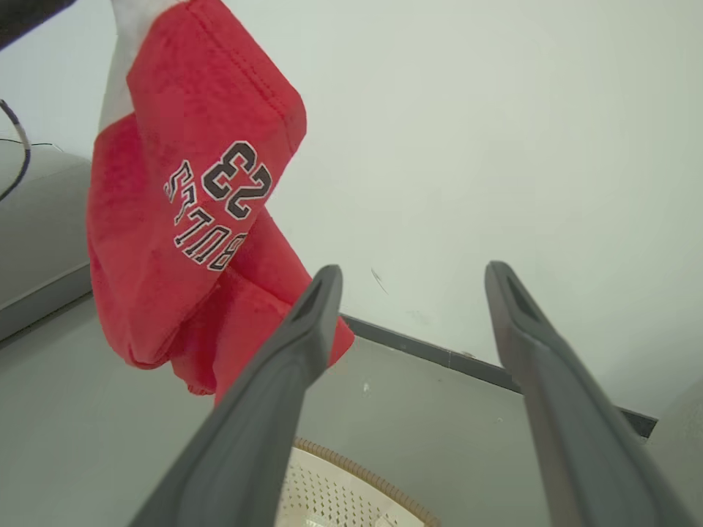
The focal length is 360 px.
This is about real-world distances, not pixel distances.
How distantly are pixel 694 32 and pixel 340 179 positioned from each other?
17.43 inches

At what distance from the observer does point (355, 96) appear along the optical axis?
1.658ft

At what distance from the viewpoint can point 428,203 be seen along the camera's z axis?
0.520m

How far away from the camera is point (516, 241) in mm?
471

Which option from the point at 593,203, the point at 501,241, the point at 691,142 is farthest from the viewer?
the point at 501,241

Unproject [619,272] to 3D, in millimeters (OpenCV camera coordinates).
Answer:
(331, 10, 414)

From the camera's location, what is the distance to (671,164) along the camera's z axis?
1.117 feet

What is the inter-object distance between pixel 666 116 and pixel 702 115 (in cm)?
3.0

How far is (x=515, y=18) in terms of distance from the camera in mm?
365

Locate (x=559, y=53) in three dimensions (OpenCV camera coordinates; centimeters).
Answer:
(21.0, -21.3, 35.8)

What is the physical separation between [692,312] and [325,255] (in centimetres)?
55.0

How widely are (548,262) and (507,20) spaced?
282 millimetres

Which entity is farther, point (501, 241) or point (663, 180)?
point (501, 241)

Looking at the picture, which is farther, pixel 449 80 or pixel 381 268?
pixel 381 268

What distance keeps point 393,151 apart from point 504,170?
155 mm

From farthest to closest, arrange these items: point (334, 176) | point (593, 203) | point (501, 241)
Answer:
1. point (334, 176)
2. point (501, 241)
3. point (593, 203)

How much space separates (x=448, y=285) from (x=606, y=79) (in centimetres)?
32.8

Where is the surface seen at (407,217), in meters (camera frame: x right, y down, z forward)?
(0.085, -0.069, 0.551)

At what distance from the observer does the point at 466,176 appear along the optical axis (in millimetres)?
471

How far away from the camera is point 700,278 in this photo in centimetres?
36.5

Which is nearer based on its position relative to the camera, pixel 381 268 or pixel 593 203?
pixel 593 203

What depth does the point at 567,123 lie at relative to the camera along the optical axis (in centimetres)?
38.0

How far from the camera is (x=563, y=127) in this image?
0.384 metres
